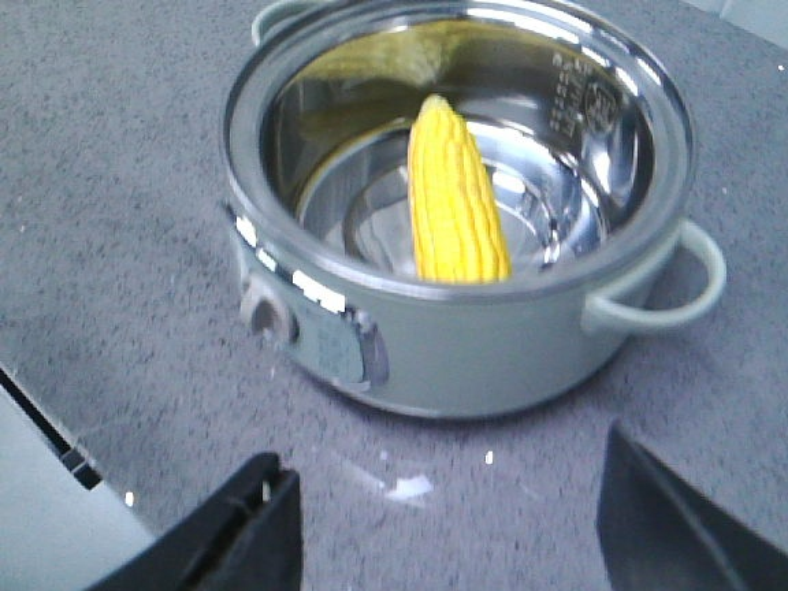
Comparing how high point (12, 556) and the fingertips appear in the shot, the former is lower.
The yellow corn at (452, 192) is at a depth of 372 millimeters.
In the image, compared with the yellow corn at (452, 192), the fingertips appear lower.
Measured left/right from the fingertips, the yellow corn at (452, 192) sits 5 millimeters to the right.
